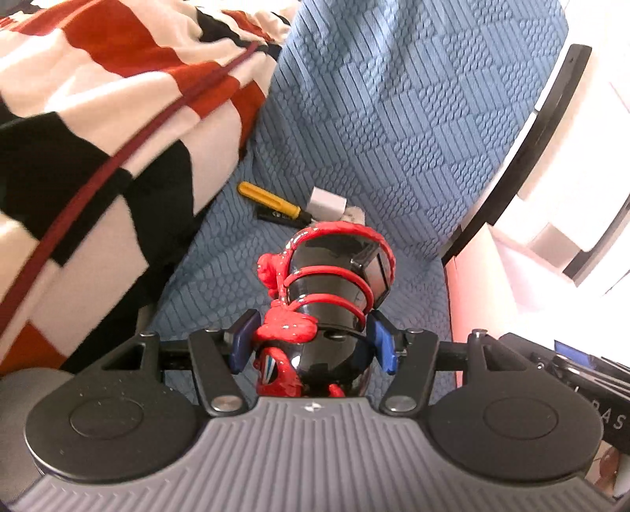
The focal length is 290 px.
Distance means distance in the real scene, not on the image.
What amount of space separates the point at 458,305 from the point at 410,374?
394 millimetres

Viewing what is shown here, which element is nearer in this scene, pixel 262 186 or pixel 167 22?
pixel 167 22

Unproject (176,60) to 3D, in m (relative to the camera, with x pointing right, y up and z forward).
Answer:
(-0.165, 0.223, 0.269)

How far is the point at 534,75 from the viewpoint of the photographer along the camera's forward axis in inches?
10.72

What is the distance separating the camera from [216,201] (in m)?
0.367

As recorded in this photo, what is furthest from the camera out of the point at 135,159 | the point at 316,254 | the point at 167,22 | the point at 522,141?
the point at 522,141

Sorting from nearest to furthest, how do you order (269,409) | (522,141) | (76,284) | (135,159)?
(269,409) < (76,284) < (135,159) < (522,141)

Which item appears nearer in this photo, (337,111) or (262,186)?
(337,111)

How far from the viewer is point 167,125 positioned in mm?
231

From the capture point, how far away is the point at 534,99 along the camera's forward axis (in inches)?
11.52

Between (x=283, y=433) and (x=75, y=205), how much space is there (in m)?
0.186

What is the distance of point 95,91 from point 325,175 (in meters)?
0.325

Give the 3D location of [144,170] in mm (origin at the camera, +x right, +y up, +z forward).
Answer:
(-141, 64, 209)

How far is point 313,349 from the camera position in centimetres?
10.9

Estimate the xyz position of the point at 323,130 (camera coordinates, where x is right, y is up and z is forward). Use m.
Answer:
(0.011, 0.161, 0.382)

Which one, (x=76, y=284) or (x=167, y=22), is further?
(x=167, y=22)

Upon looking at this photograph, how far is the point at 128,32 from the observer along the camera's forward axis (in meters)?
0.221

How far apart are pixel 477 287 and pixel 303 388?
1.215ft

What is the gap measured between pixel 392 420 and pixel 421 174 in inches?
15.80

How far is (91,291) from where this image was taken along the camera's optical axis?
0.177 metres

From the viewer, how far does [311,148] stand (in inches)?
15.71

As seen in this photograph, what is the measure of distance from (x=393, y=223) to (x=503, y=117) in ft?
0.792

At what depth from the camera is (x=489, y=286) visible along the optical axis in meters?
0.358
